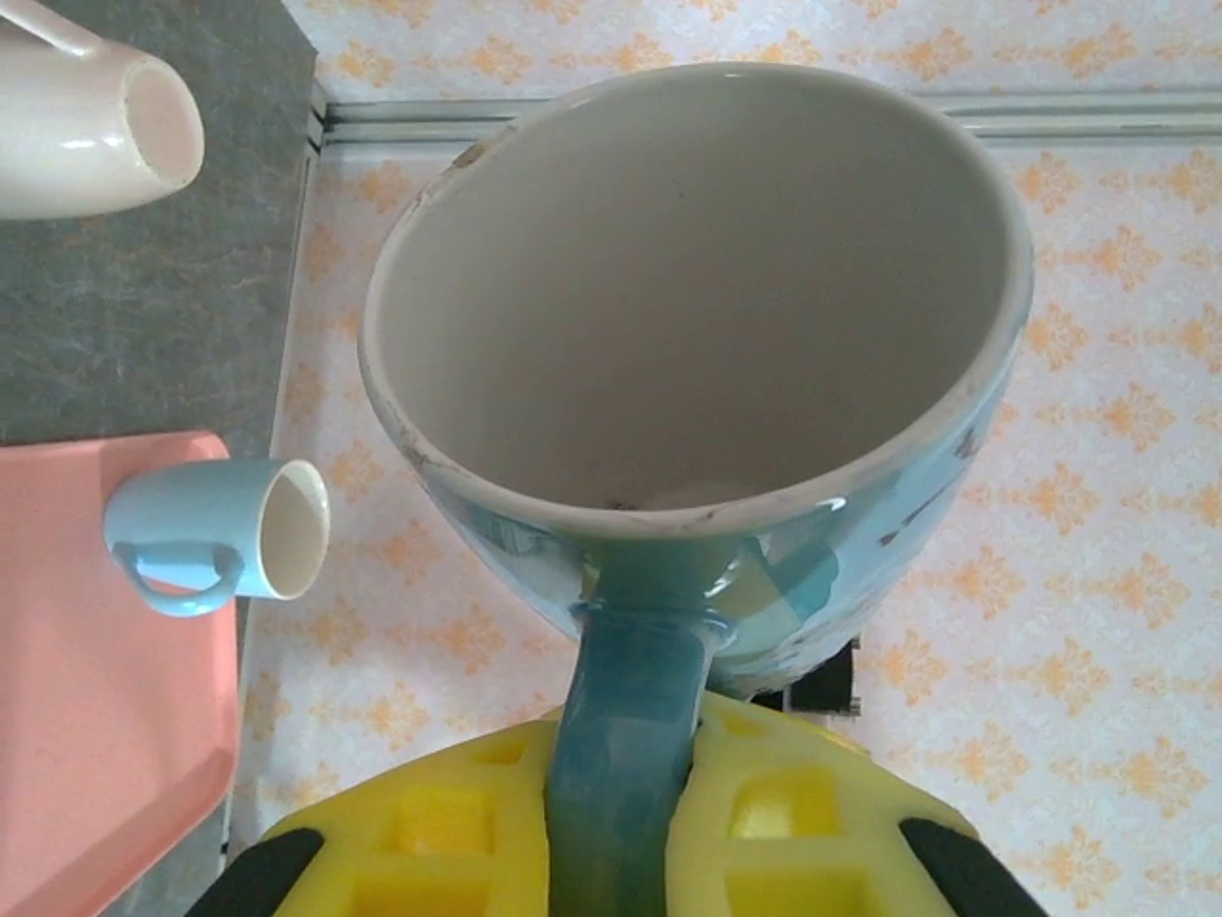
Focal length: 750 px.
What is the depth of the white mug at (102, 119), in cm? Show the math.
Actual span ≈ 7.2 cm
Opposite edges: (102, 39), (102, 213)
Apparent span = 213 - 39 = 174 px
Depth = focal length × actual span / apparent span = 750 × 7.2 / 174 = 31.0 cm
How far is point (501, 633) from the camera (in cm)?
64.9
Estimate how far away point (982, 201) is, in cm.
9.0
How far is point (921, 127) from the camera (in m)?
0.099
